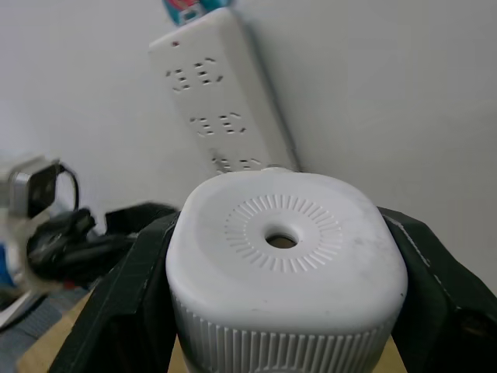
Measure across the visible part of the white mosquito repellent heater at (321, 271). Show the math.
Real span: about 5.1 cm
Opposite edges: (167, 271), (405, 271)
Span in pixels = 405 - 167 = 238 px
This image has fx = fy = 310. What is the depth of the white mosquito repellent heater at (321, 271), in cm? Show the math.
Depth = focal length * real span / span in pixels = 310 * 5.1 / 238 = 6.6 cm
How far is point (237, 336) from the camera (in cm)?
5.8
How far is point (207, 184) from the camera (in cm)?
9.2
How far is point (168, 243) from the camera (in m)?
0.076
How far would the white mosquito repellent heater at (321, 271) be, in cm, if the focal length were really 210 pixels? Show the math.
Depth = focal length * real span / span in pixels = 210 * 5.1 / 238 = 4.5 cm
